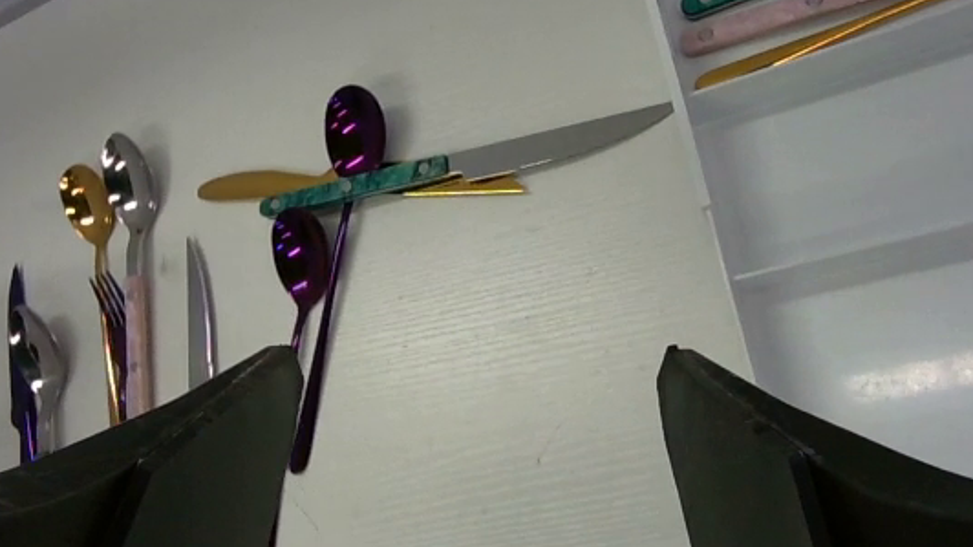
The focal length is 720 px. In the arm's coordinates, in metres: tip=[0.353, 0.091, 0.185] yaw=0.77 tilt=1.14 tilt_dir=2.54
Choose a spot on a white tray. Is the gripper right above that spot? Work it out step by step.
White tray: pixel (880, 174)
Going straight down, the gripper lands at: (657, 403)
Gap right in the picture ~ 0.096 m
Gap up in the picture ~ 0.089 m
Picture right, in the arm's axes = (cos(yaw), sin(yaw)) = (cos(0.77), sin(0.77)) = (0.718, 0.696)
Picture up, in the arm's axes = (-sin(yaw), cos(yaw)) = (-0.696, 0.718)
Move = gap right * picture right + gap up * picture up = 0.096 * (0.718, 0.696) + 0.089 * (-0.696, 0.718) = (0.007, 0.131) m
Goal = tip + move = (0.353, 0.091) + (0.007, 0.131) = (0.360, 0.222) m
Distance to move = sqrt(0.007**2 + 0.131**2) = 0.131 m
Lined up (within 0.02 m)? 0.131 >= 0.02, so no
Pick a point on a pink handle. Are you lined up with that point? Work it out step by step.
Pink handle: pixel (730, 28)
Going straight down, the gripper lands at: (657, 403)
Gap right in the picture ~ 0.046 m
Gap up in the picture ~ 0.163 m
Picture right, in the arm's axes = (cos(yaw), sin(yaw)) = (cos(0.77), sin(0.77)) = (0.718, 0.696)
Picture up, in the arm's axes = (-sin(yaw), cos(yaw)) = (-0.696, 0.718)
Move = gap right * picture right + gap up * picture up = 0.046 * (0.718, 0.696) + 0.163 * (-0.696, 0.718) = (-0.080, 0.149) m
Goal = tip + move = (0.353, 0.091) + (-0.080, 0.149) = (0.273, 0.240) m
Distance to move = sqrt((-0.080)**2 + 0.149**2) = 0.169 m
Lined up (within 0.02 m)? 0.169 >= 0.02, so no
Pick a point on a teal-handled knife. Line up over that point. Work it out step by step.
Teal-handled knife: pixel (536, 150)
Going straight down, the gripper lands at: (657, 403)
Gap right in the picture ~ -0.051 m
Gap up in the picture ~ 0.125 m
Picture right, in the arm's axes = (cos(yaw), sin(yaw)) = (cos(0.77), sin(0.77)) = (0.718, 0.696)
Picture up, in the arm's axes = (-sin(yaw), cos(yaw)) = (-0.696, 0.718)
Move = gap right * picture right + gap up * picture up = -0.051 * (0.718, 0.696) + 0.125 * (-0.696, 0.718) = (-0.124, 0.054) m
Goal = tip + move = (0.353, 0.091) + (-0.124, 0.054) = (0.229, 0.145) m
Distance to move = sqrt((-0.124)**2 + 0.054**2) = 0.135 m
Lined up before moving (within 0.02 m)? 0.135 >= 0.02, so no
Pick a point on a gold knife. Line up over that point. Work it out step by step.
Gold knife: pixel (812, 44)
Going straight down, the gripper lands at: (657, 403)
Gap right in the picture ~ 0.078 m
Gap up in the picture ~ 0.150 m
Picture right, in the arm's axes = (cos(yaw), sin(yaw)) = (cos(0.77), sin(0.77)) = (0.718, 0.696)
Picture up, in the arm's axes = (-sin(yaw), cos(yaw)) = (-0.696, 0.718)
Move = gap right * picture right + gap up * picture up = 0.078 * (0.718, 0.696) + 0.150 * (-0.696, 0.718) = (-0.048, 0.162) m
Goal = tip + move = (0.353, 0.091) + (-0.048, 0.162) = (0.305, 0.253) m
Distance to move = sqrt((-0.048)**2 + 0.162**2) = 0.169 m
Lined up before moving (within 0.02 m)? 0.169 >= 0.02, so no
